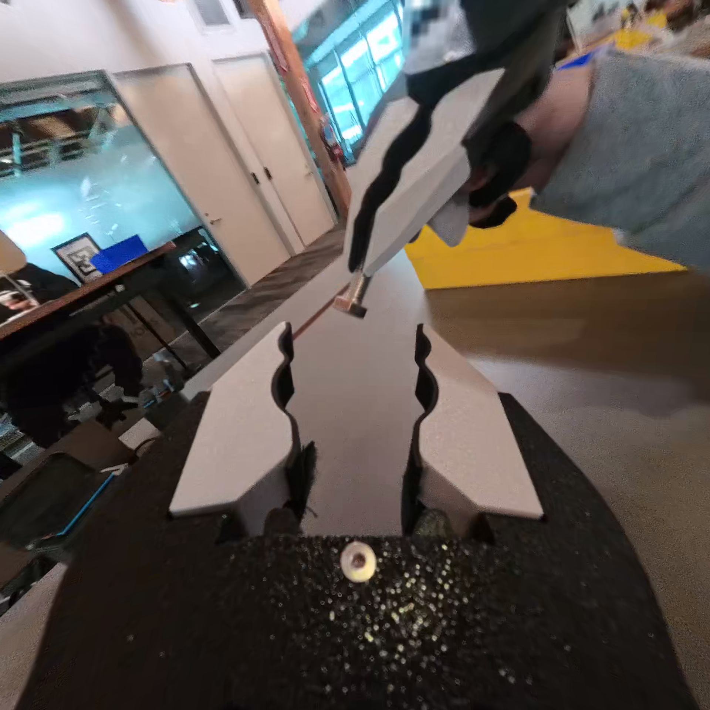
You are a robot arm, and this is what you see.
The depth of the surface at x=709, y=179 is 15.5 cm.
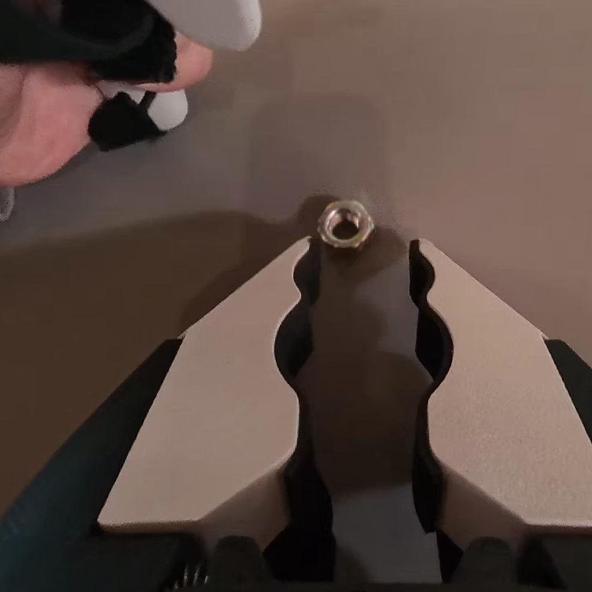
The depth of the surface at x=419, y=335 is 10.6 cm.
